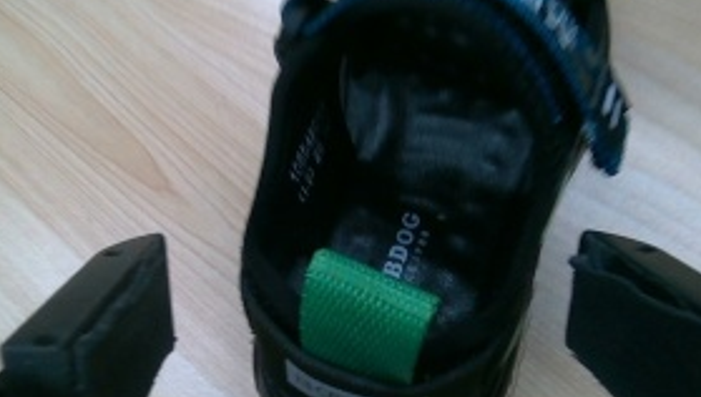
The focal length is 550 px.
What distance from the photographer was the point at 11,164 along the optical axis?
0.669 ft

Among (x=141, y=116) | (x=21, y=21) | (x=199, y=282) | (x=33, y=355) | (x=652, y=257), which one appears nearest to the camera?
(x=33, y=355)

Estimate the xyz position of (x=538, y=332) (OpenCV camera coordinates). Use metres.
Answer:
(0.056, 0.040, 0.164)

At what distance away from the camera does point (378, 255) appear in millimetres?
127

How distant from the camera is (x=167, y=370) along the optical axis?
0.565 ft

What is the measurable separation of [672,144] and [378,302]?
0.126 m

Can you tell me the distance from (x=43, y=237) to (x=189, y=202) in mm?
57

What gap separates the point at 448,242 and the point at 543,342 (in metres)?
0.061

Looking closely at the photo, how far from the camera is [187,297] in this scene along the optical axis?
0.179m

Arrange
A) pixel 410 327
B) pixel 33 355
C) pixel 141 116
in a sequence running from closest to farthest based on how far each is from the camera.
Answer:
pixel 33 355 → pixel 410 327 → pixel 141 116

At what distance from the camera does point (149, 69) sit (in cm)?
21.0

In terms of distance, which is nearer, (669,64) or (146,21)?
(669,64)

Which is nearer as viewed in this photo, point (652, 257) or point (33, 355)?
point (33, 355)

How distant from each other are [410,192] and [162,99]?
0.120 m

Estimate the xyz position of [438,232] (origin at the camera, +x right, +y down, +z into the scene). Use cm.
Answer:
(2.0, 0.8, 12.6)

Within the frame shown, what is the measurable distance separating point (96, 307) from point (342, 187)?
7.2 cm

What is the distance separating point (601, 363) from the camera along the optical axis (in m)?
0.088

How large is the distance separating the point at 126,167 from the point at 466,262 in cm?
13.4

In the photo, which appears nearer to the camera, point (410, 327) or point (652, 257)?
point (652, 257)

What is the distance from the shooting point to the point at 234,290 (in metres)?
0.178

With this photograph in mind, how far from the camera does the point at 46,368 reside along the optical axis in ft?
0.194

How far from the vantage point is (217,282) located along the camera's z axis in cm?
18.0

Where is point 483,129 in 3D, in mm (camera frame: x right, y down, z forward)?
(29, -15, 123)
